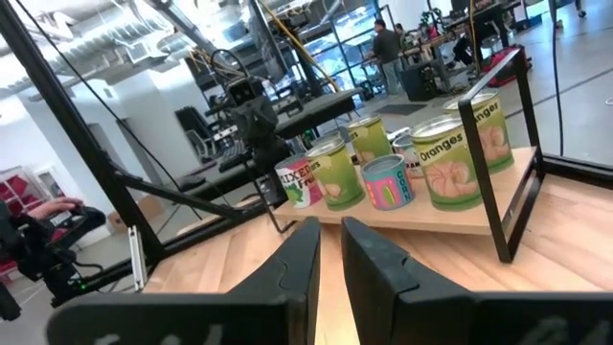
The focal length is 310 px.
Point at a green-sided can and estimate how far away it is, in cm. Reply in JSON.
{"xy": [332, 168], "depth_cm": 47.9}
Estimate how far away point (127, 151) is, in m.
5.611
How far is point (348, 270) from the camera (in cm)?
9.8
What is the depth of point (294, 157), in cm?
58.7
